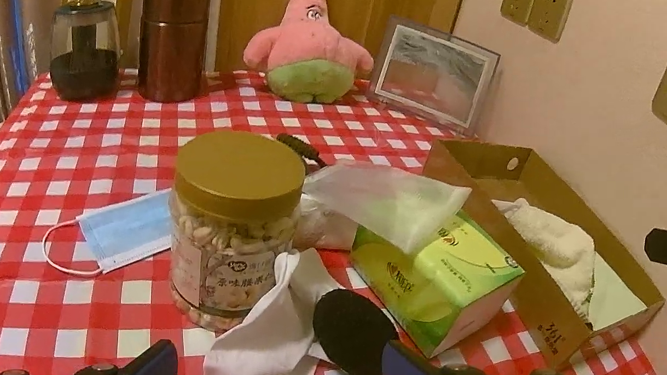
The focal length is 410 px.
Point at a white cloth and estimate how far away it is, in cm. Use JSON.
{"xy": [262, 361], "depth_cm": 27.6}
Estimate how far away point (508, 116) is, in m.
0.633
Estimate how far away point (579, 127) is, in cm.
47.5
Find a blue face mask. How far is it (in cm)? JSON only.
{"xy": [122, 233], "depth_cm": 39.6}
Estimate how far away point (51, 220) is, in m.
0.392
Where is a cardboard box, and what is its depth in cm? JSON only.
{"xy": [493, 171], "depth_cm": 57.6}
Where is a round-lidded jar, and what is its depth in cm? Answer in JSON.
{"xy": [238, 183], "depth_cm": 26.4}
